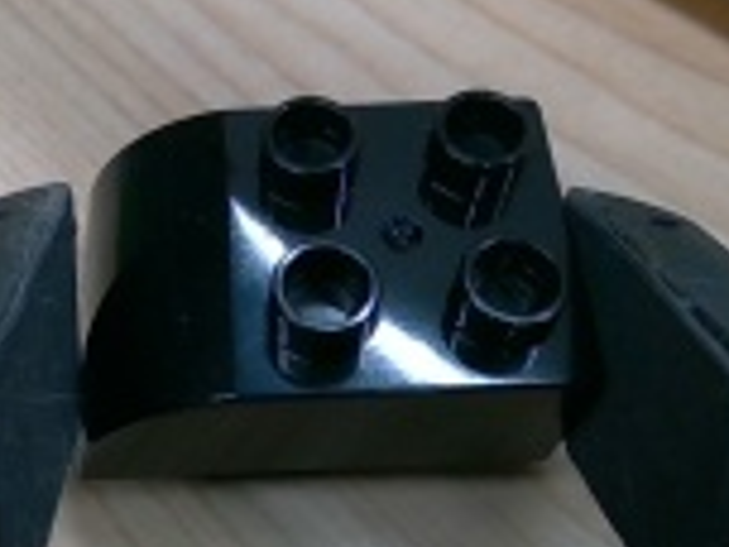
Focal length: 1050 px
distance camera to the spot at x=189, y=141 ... 3.7 in
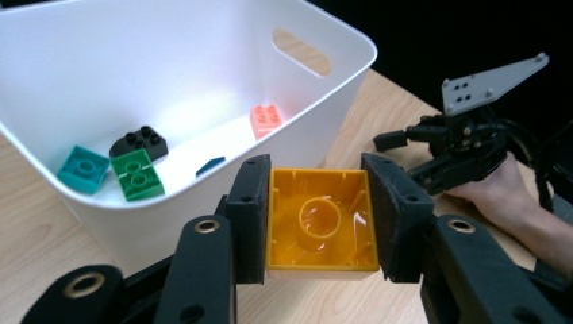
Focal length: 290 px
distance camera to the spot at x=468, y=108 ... 10.3 in
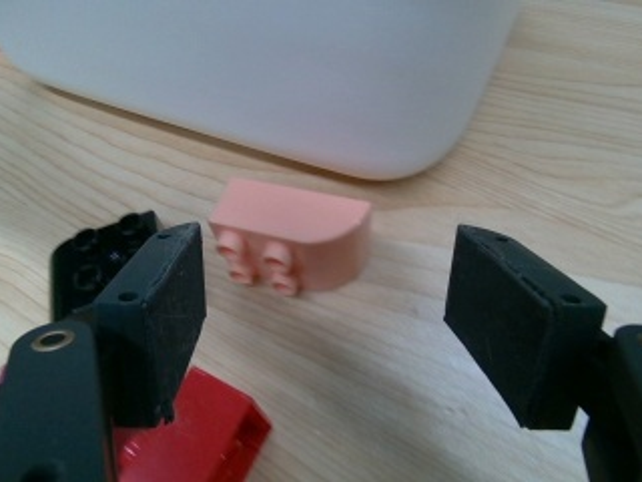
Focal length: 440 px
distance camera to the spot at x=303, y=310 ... 5.9 in
